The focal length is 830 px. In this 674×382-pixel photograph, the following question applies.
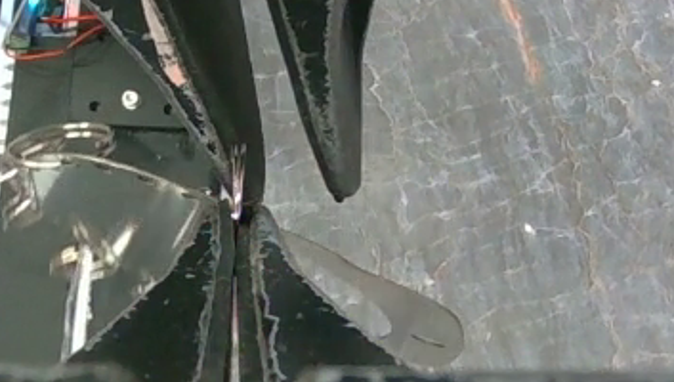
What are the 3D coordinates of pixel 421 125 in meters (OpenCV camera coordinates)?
(0.043, -0.036, 0.446)

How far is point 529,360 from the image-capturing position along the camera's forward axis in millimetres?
429

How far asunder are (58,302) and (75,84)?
115mm

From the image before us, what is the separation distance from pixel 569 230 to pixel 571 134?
51mm

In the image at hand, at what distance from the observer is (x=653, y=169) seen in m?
0.45

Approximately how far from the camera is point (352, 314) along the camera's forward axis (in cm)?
42.7

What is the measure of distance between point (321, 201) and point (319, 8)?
0.31 metres

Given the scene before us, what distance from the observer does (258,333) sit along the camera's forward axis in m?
0.09

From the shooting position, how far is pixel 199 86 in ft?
0.46

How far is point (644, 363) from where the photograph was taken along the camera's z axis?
1.416 feet

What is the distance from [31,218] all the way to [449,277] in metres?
0.22

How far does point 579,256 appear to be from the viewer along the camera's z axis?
439 mm

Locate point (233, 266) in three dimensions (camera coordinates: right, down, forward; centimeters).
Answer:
(-1.5, 1.0, 11.4)

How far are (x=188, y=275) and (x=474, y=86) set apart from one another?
0.36 m

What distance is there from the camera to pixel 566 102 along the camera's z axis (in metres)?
0.45

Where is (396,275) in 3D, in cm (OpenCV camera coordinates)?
(2.8, 4.3, 43.1)

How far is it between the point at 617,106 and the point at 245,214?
360mm

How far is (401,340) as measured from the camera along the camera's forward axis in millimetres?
426
